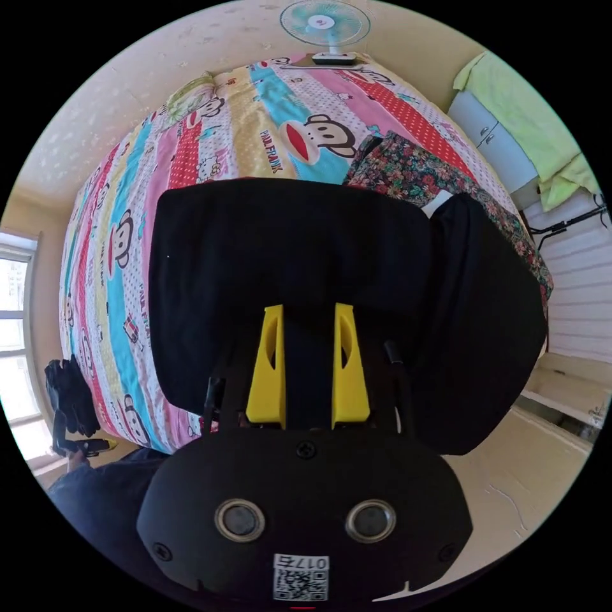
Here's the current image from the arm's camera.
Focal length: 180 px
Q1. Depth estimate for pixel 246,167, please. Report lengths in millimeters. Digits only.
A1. 264

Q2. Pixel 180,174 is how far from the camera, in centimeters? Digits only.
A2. 28.1

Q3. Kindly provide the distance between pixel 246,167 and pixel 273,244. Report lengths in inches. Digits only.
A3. 10.7

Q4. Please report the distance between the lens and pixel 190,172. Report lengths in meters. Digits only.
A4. 0.278

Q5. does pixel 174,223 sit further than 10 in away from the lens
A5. No.

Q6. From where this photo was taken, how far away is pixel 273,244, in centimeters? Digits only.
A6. 13.6

